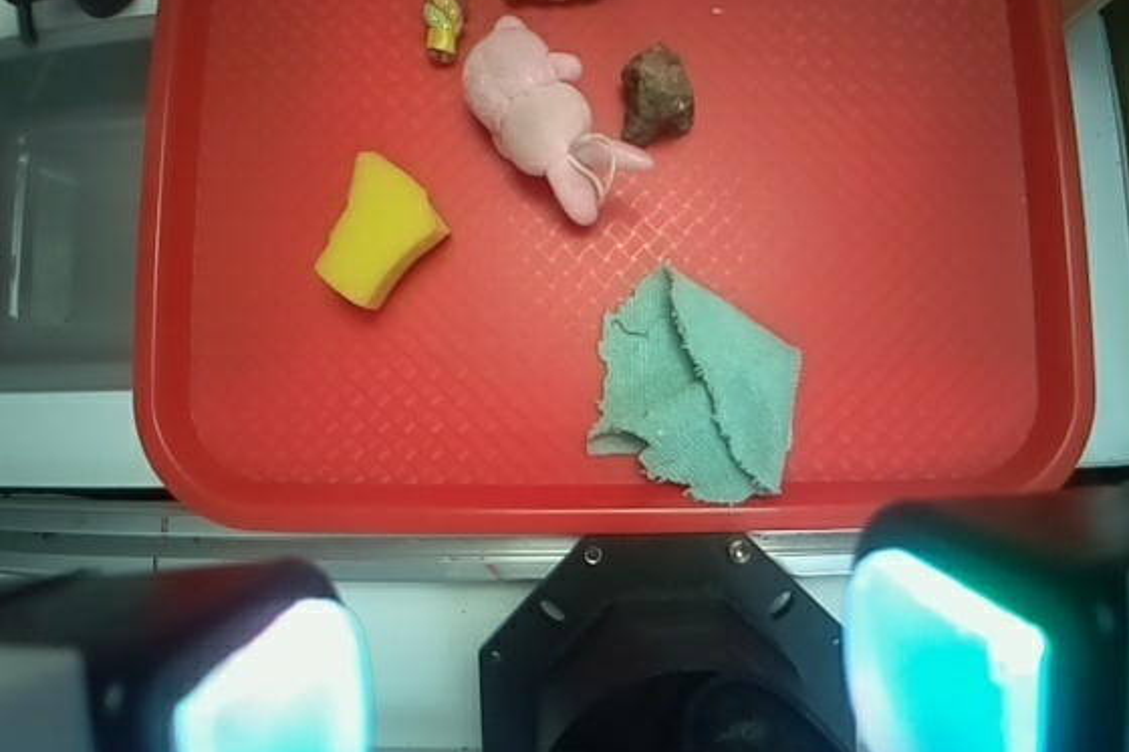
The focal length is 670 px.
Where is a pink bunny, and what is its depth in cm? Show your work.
Position in the image: (521, 97)
Opposite edges: (507, 159), (577, 92)
Apparent size = sqrt((577 - 507)^2 + (159 - 92)^2) = 97 px
True size ≈ 3.7 cm
Distance from the camera = focal length * true size / apparent size = 670 * 3.7 / 97 = 25.6 cm
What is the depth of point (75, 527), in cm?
27.9
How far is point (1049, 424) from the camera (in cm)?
28.1
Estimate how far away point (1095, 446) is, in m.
0.295
